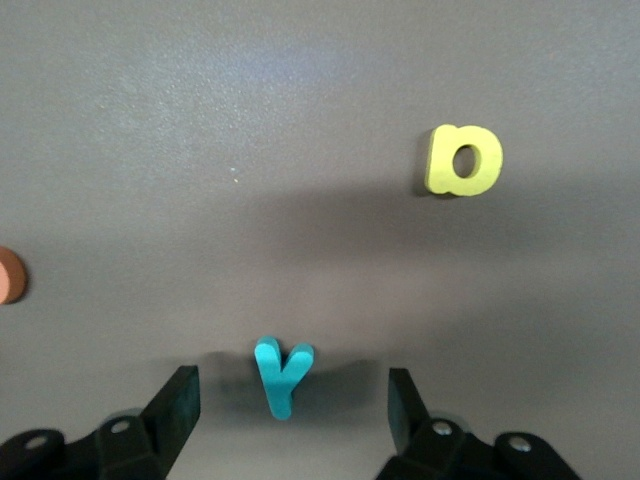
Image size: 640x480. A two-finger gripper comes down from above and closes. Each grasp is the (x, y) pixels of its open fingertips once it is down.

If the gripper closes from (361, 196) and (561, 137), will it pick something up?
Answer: Yes

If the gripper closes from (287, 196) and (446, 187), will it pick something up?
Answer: No

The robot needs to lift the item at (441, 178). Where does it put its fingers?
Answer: [[395, 158], [525, 161]]

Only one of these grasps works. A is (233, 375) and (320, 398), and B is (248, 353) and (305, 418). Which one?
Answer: A

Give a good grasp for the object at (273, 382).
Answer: [[201, 361], [359, 386]]

